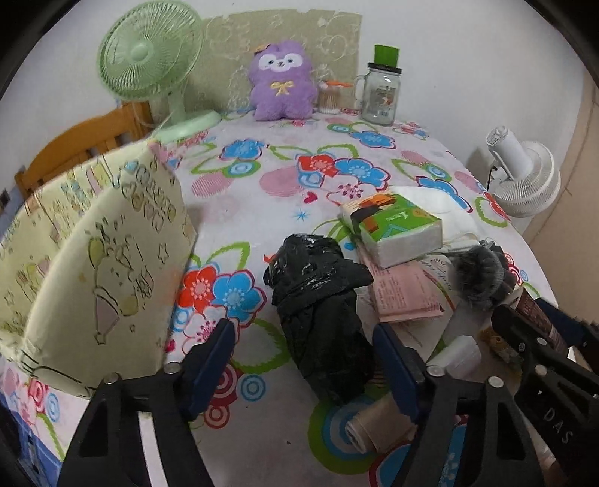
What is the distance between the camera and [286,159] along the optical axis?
28.1 centimetres

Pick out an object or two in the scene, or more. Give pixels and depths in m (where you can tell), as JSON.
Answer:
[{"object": "flowered bench", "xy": [285, 180], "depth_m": 0.247}, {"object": "pale yellow printed fabric bin", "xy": [94, 259]}, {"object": "purple plush toy", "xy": [281, 82], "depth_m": 0.350}]

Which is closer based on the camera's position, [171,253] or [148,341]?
[148,341]

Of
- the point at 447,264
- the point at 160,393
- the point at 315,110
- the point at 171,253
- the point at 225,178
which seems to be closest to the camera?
the point at 160,393

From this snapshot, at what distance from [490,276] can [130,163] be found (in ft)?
0.781

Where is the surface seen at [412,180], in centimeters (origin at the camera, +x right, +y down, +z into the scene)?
(14.3, -10.6, 26.1)

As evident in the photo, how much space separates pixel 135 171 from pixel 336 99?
0.482 meters

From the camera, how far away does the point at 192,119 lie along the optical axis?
389mm

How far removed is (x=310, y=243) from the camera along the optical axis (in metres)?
0.148

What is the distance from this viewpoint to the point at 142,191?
0.102 meters

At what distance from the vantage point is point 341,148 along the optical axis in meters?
0.309

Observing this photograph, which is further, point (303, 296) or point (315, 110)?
point (315, 110)

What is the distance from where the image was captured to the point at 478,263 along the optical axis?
0.129 meters

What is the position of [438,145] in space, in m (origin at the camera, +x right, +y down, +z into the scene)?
(0.282, -0.241, 0.370)

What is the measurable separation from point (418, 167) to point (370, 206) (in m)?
0.196

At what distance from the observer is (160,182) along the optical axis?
0.401 feet

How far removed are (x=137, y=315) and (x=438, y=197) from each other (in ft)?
0.847

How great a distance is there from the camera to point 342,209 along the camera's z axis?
0.638 feet
